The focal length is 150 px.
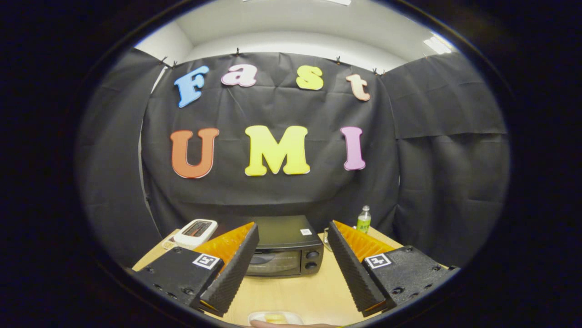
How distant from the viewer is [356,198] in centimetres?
85.9

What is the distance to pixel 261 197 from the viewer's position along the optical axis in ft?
2.40

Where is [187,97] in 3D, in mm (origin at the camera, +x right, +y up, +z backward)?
(-692, 537, -660)

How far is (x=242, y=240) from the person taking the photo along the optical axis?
10.6 cm

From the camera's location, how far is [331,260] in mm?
460

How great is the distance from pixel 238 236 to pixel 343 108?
1013 millimetres

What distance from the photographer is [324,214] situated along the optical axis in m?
0.80

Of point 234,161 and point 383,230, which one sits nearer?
point 234,161

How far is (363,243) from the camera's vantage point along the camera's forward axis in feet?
0.30

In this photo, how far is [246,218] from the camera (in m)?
0.52

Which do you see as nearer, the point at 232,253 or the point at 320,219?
the point at 232,253

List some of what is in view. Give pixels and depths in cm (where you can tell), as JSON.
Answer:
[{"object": "green-labelled bottle", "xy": [363, 220], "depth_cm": 54.1}, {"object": "wooden table", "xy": [295, 294]}, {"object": "white kitchen scale", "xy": [196, 232], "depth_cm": 40.3}, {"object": "black toaster oven", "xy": [285, 248], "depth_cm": 33.1}, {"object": "small white plate", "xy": [293, 318]}]

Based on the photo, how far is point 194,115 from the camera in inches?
26.76

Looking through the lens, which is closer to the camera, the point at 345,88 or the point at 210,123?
the point at 210,123

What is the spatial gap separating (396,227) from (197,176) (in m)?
1.41

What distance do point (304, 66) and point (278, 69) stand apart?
8.15 inches

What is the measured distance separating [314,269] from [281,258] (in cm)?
12.6

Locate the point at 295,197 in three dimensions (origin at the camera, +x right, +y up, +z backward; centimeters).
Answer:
(0.4, -16.2, -76.0)
